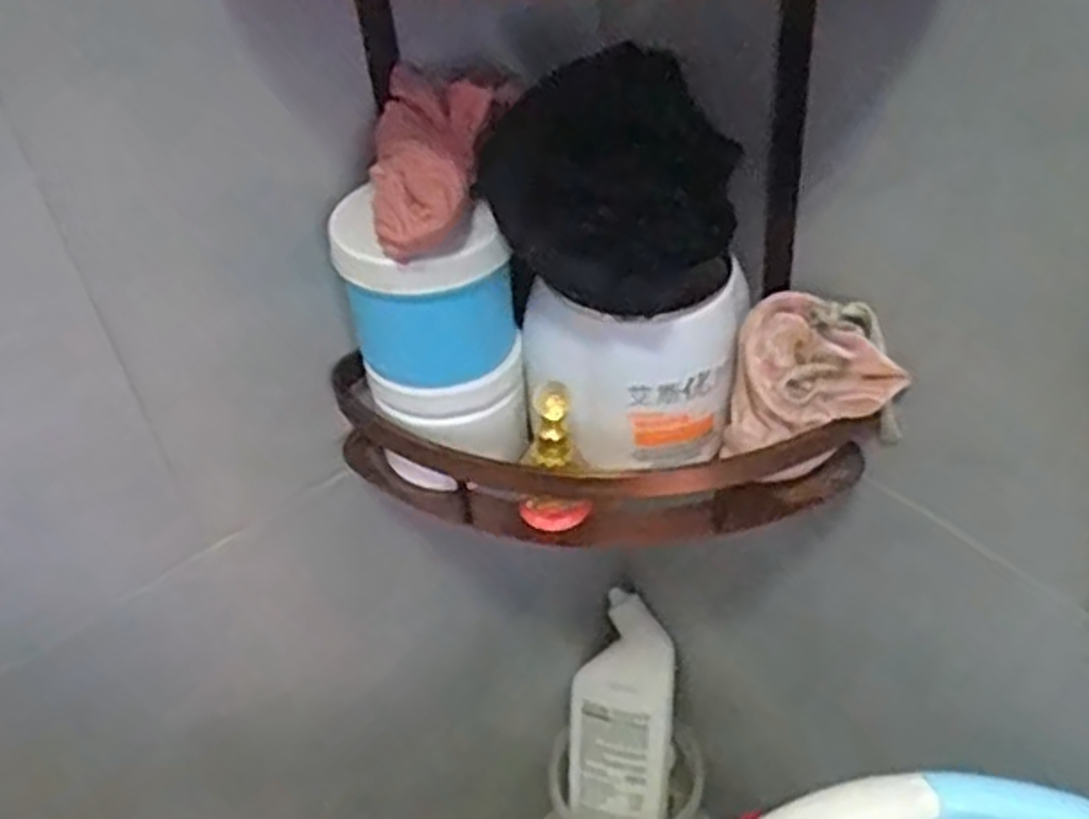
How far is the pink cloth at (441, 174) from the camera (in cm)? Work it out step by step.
Edges: (477, 69), (390, 258)
True size ≈ 9.4 cm
Apparent size = √((477 − 390)² + (258 − 69)²) = 208 px
Focal length ≈ 1000 px
Depth = focal length × true size ÷ apparent size = 1000 × 9.4 ÷ 208 = 45.2 cm
